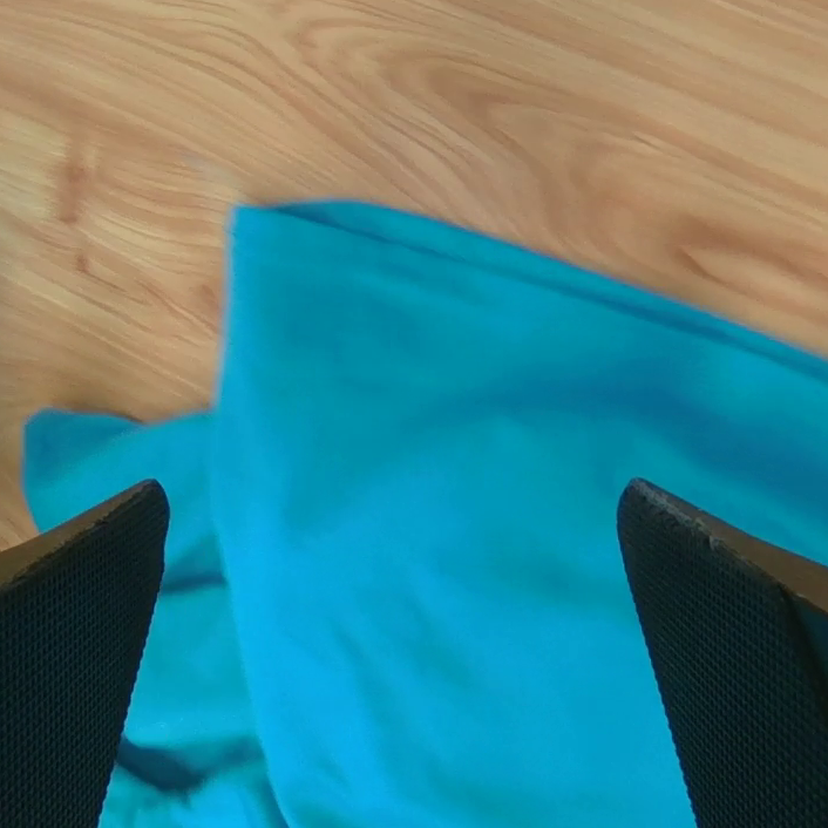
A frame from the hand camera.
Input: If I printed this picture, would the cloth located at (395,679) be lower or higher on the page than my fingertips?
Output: lower
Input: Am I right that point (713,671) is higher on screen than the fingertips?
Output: no
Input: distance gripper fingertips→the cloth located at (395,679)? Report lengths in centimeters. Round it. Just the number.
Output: 15
